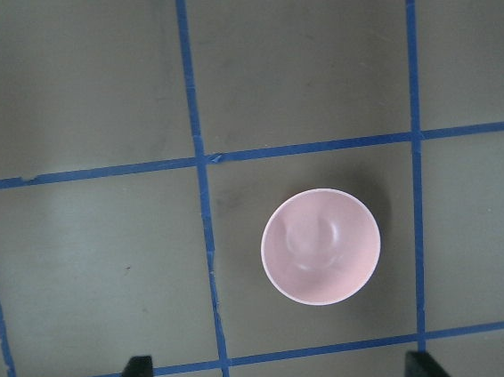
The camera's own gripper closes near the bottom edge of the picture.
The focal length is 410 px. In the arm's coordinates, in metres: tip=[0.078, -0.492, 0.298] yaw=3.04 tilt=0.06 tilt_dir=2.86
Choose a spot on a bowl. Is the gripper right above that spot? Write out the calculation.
Bowl: pixel (321, 236)
Where the gripper would land: (243, 236)
Gap right in the picture ≈ 0.087 m
Gap up in the picture ≈ -0.001 m
Picture right, in the arm's axes = (cos(yaw), sin(yaw)) = (cos(3.04), sin(3.04)) = (-0.995, 0.101)
Picture up, in the arm's axes = (-sin(yaw), cos(yaw)) = (-0.101, -0.995)
Move = gap right × picture right + gap up × picture up = 0.087 × (-0.995, 0.101) + (-0.001) × (-0.101, -0.995) = (-0.086, 0.010) m
Goal = tip + move = (0.078, -0.492) + (-0.086, 0.010) = (-0.008, -0.482) m
Distance to move = √((-0.086)² + 0.010²) = 0.087 m
Lined up (within 0.02 m)? 0.087 ≥ 0.02, so no
